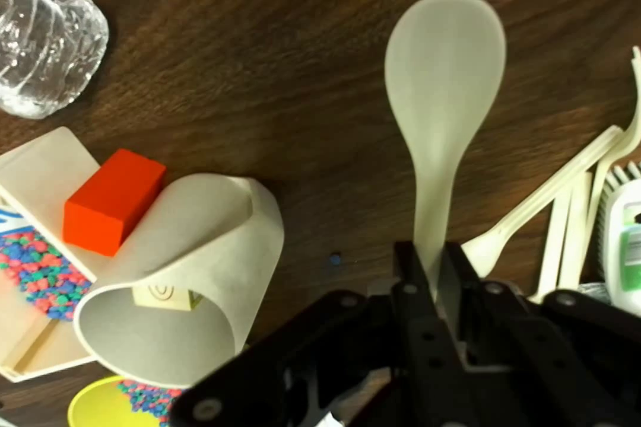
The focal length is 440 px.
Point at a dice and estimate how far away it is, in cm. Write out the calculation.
Location: (164, 298)
Edges: (132, 295), (199, 300)
Size in pixels = √((199 − 132)² + (300 − 295)²) = 67 px
True size ≈ 3.9 cm
Distance from the camera = focal length × true size ÷ size in pixels = 440 × 3.9 ÷ 67 = 25.6 cm
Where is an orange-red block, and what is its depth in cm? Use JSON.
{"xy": [102, 207], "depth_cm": 22.6}
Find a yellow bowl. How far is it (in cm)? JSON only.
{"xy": [100, 410], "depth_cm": 34.8}
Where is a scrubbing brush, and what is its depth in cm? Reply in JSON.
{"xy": [639, 231], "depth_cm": 25.0}
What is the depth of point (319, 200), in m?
0.28
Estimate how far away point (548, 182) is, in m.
0.26
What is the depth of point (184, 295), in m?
0.26
